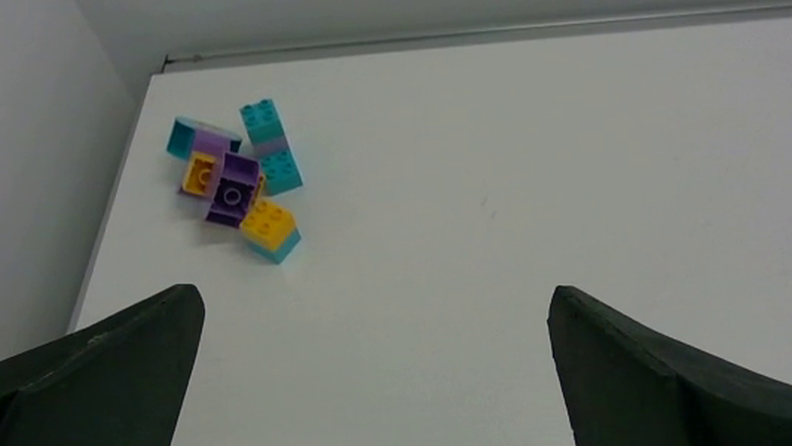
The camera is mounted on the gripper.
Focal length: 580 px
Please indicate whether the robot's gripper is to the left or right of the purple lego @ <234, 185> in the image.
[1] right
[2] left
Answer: 1
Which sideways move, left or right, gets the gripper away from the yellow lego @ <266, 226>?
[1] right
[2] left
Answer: 1
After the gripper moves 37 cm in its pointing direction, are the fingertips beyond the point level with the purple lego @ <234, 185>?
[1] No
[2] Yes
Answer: 2
